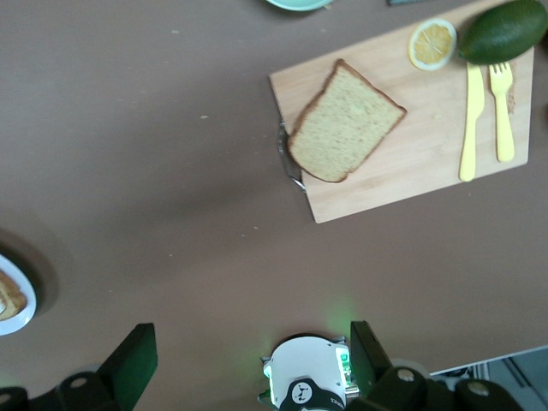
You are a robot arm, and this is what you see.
the point at x=125, y=202 depth (from camera) (centimetres):
52.0
which farther the point at x=134, y=162 or the point at x=394, y=17:
point at x=134, y=162
measured depth of the point at x=93, y=317 (centimetres):
63.9
